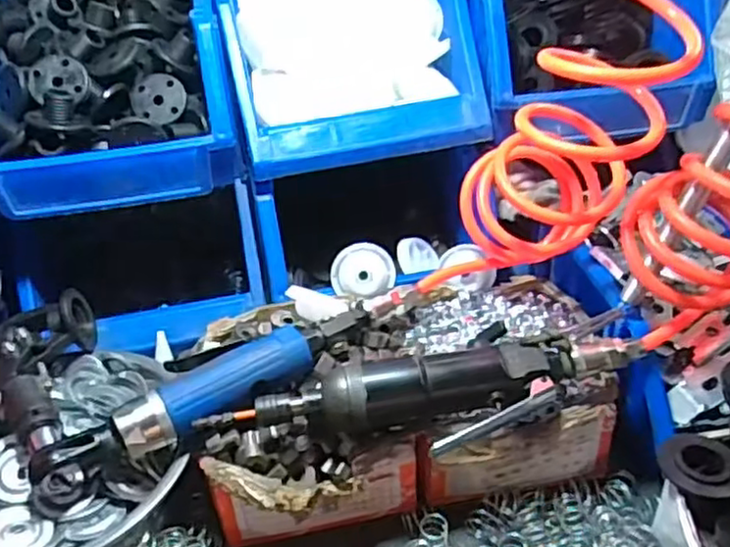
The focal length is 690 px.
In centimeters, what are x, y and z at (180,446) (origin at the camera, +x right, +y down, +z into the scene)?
(-11.5, 10.8, 43.2)

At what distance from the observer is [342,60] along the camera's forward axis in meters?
0.67

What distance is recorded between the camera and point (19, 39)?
0.57m

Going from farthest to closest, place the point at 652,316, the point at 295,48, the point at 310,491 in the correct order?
the point at 295,48 → the point at 652,316 → the point at 310,491

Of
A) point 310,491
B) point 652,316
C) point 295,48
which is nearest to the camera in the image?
point 310,491

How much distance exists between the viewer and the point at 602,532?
43.4 centimetres

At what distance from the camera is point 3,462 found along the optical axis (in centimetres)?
41.7

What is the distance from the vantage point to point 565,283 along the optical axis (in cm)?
58.4

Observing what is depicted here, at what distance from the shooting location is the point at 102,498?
409 millimetres

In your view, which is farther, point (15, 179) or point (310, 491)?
point (15, 179)

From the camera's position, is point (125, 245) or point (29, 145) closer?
point (29, 145)

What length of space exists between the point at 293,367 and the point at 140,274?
12.65 inches

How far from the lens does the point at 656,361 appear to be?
457 millimetres

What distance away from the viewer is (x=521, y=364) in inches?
16.84

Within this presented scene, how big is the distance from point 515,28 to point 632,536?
1.423 feet

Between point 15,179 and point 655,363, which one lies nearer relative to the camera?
point 655,363

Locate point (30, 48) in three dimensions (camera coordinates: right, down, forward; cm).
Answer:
(-27.5, -18.5, 57.0)

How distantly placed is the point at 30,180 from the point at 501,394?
0.37 m

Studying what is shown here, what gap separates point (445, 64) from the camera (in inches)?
24.68

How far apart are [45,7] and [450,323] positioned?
0.43 meters

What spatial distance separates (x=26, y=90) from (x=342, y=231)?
31.8 cm

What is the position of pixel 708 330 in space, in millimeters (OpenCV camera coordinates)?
(234, 39, 471)

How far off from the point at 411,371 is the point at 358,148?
8.18 inches
